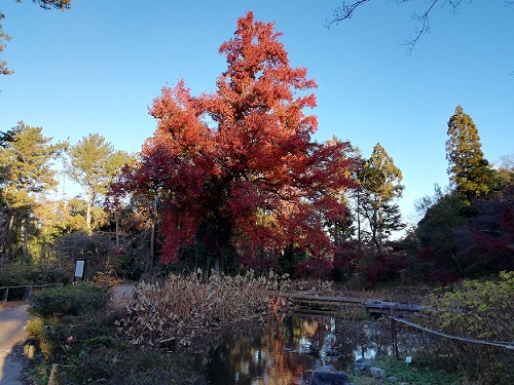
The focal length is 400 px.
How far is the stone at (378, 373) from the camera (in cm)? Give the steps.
Endpoints: (369, 370), (386, 373)
Physical size ≈ 23.1 cm
Apparent size = √((386 − 369)² + (373 − 370)²) = 17 px
Distance = focal length × physical size ÷ apparent size = 400 × 23.1 ÷ 17 = 543.5 cm
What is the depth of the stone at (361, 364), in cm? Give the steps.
Endpoints: (352, 366), (371, 362)
Physical size ≈ 29.0 cm
Apparent size = √((371 − 352)² + (366 − 362)²) = 19 px
Distance = focal length × physical size ÷ apparent size = 400 × 29.0 ÷ 19 = 610.5 cm
